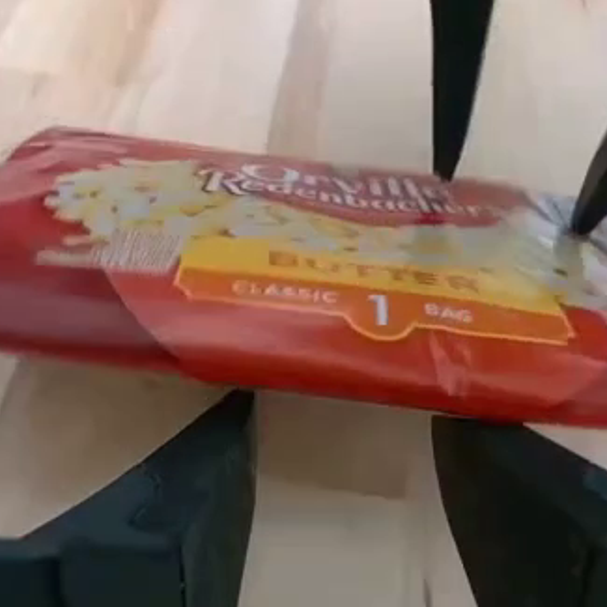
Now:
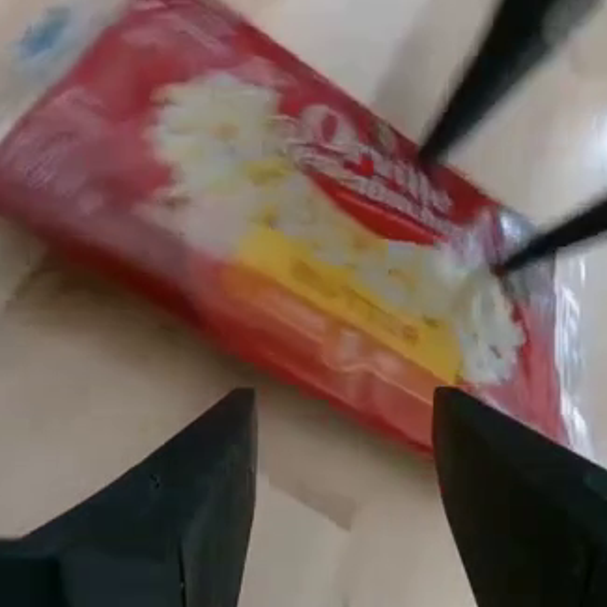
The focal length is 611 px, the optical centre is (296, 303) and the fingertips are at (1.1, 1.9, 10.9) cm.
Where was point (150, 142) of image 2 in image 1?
[43, 211]
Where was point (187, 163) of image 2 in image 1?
[95, 216]
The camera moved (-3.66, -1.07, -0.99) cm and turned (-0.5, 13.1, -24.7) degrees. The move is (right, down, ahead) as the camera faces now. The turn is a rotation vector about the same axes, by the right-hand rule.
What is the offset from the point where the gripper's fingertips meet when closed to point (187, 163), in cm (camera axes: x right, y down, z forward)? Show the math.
In image 1: (95, 216)
Lens distortion: small
With the camera's turn undone = (95, 216) rotated by (0.5, -13.1, 24.7) degrees = (-7, 86)
Parallax in x = -7 - 187 = -194 px
Pixels from centre = -7 - 296 = -303 px
Depth = (focal length * move right - pixels from centre * move ahead) / parallax = (611 * (-3.66) - (-303) * (-0.99)) / (-194) = (-2236.26 - 299.97) / (-194) = -2536.23 / (-194) = 13.1 cm
Right of the camera = (x - centre x) * depth / focal length = (187 - 296) * 13.1 / 611 = -2.3 cm
Down from the camera = (y - centre y) * depth / focal length = (163 - 303) * 13.1 / 611 = -3.0 cm
Offset = (right, down, depth) - fingertips = (-2.3, -3.0, 13.1) - (1.1, 1.9, 10.9) = (-3.4, -4.9, 2.2) cm
Between the fingers? no
